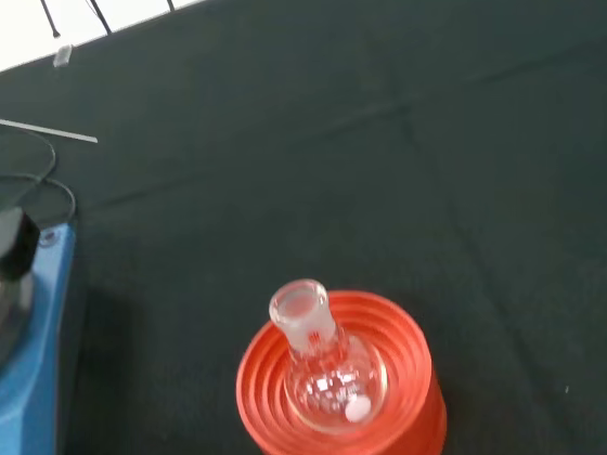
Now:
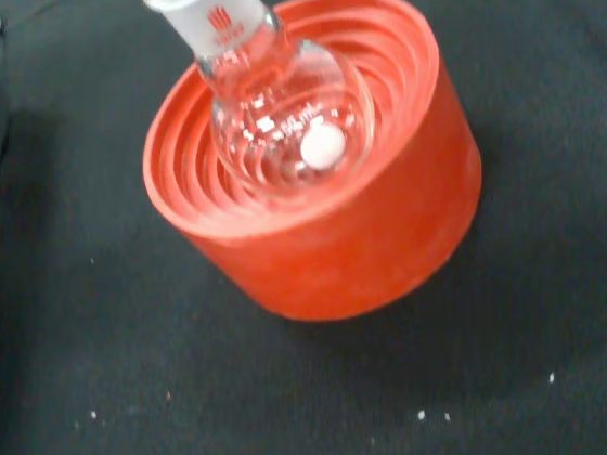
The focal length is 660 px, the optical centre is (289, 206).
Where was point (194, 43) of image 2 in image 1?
[295, 345]
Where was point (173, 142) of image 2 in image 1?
[254, 374]
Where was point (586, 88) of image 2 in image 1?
[512, 375]
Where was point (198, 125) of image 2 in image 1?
[269, 363]
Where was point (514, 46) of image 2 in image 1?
[470, 331]
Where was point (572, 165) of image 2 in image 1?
[501, 429]
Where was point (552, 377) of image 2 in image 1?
out of view
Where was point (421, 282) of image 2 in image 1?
out of view
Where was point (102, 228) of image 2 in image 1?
[172, 409]
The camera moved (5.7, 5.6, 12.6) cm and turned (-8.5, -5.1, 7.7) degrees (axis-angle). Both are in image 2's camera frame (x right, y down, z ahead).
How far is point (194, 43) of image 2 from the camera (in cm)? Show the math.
Same point in image 1: (295, 345)
Lens distortion: small
Corrected for the turn = (295, 345) rotated by (8.5, 5.1, -7.7) degrees = (365, 240)
Disparity in y = 240 − 43 = 197 px
Pixels from centre = 240 − 206 = 34 px
Depth = (focal length × move down − pixels from centre × move ahead) / disparity = (660 × 5.6 − 34 × 12.6) / 197 = (3696 − 428.4) / 197 = 3267.6 / 197 = 16.6 cm
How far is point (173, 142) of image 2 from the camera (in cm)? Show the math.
Same point in image 1: (254, 374)
Lens distortion: small
Corrected for the turn = (254, 374) rotated by (8.5, 5.1, -7.7) degrees = (329, 272)
Disparity in x = 329 − 173 = 156 px
Pixels from centre = 329 − 289 = 40 px
Depth = (focal length × move right − pixels from centre × move ahead) / disparity = (660 × 5.7 − 40 × 12.6) / 156 = (3762 − 504) / 156 = 3258 / 156 = 20.9 cm
